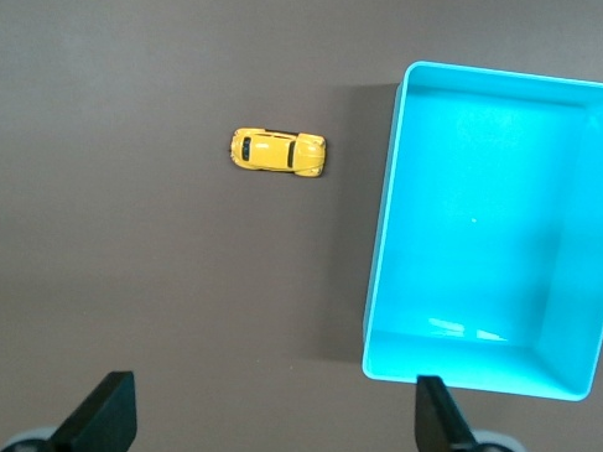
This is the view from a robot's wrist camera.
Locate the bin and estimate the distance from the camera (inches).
<383, 234>, 19.1 inches
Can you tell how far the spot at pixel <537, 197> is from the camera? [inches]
It's 21.8 inches away.
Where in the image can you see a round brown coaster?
I can't tell, because I don't see any round brown coaster.
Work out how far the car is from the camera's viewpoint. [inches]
Its depth is about 20.8 inches.
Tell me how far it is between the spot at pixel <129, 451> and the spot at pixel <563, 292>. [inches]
approx 22.8 inches
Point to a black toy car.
I don't see any black toy car in this image.
